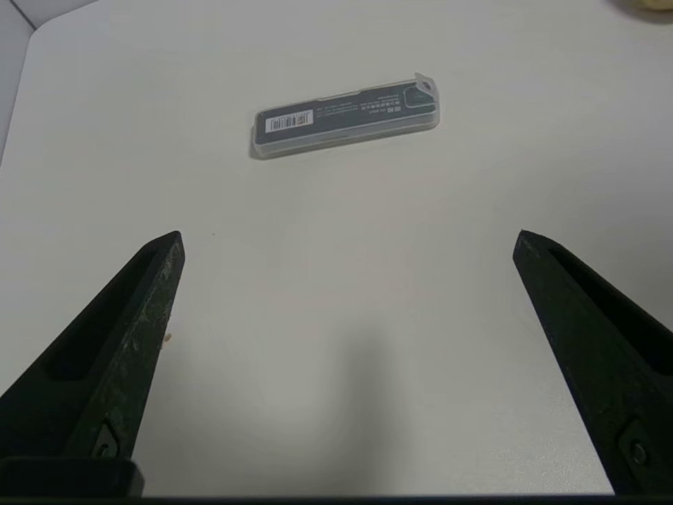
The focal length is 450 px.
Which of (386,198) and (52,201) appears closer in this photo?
(386,198)

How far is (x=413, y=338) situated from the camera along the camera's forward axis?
0.240 m

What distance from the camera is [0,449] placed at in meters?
0.059

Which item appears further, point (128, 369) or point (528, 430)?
point (528, 430)

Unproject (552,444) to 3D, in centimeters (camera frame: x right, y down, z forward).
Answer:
(9.5, 8.5, 20.6)

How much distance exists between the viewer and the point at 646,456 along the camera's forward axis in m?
0.078

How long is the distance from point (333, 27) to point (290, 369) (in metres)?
0.281

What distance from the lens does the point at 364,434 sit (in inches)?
8.80

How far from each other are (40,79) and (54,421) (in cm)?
49.7

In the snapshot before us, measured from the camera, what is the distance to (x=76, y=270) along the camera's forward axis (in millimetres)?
311

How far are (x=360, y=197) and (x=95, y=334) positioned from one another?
22.0 centimetres

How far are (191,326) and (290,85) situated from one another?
20.0cm

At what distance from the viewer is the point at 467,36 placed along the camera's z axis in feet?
1.094

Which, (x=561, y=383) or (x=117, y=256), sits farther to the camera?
(x=117, y=256)

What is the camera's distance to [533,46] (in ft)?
1.036

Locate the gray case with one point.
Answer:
[345,116]

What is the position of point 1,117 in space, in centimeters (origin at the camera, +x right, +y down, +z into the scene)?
(-32.1, -12.9, 40.9)

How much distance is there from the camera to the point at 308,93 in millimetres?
342
